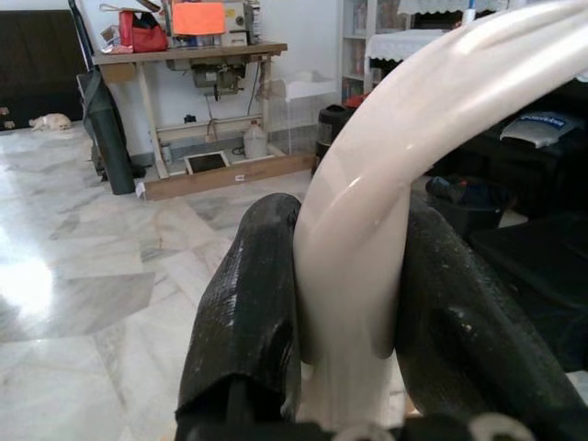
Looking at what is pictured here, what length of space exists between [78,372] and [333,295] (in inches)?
48.58

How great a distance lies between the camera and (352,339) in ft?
0.236

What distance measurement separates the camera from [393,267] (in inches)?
2.58

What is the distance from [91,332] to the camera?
3.868 feet

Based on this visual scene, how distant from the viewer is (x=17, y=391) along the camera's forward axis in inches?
39.22

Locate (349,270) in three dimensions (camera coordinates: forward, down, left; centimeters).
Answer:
(6.4, 0.9, -0.9)

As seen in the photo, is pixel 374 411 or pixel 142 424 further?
pixel 142 424

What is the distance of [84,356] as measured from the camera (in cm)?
109.4

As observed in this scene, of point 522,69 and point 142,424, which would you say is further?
point 142,424

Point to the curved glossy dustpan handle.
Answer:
(367, 231)

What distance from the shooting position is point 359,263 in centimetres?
6.3

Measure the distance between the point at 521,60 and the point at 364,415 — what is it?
3.45 inches

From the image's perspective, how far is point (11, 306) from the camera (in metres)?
1.304

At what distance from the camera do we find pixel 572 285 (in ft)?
3.006

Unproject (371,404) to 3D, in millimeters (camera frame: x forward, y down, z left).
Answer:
(80, 41, -17)

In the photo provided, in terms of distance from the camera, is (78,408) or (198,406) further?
(78,408)

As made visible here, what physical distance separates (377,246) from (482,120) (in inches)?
2.02

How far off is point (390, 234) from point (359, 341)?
0.024m
